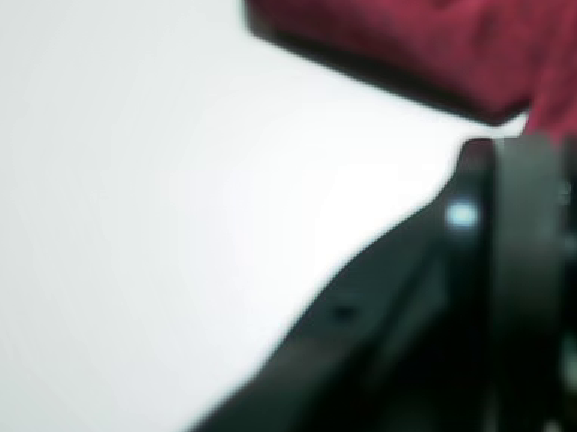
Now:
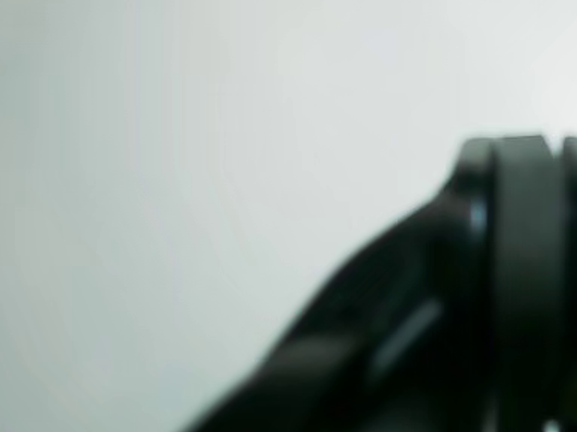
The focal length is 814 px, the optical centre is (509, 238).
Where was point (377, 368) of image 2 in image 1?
on the gripper
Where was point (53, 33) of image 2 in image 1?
out of view
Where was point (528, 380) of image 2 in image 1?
on the gripper
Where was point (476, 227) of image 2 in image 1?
on the gripper
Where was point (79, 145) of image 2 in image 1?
out of view
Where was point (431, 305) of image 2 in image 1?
on the gripper
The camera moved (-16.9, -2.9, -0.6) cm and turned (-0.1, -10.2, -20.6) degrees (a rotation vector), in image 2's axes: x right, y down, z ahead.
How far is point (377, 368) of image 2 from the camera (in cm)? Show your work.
Same point in image 1: it moves with the camera, so can't triangulate
Depth by eye ≈ 7.9 cm
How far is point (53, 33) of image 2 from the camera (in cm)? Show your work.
Same point in image 1: out of view, so can't triangulate
Depth by eye ≈ 19.1 cm
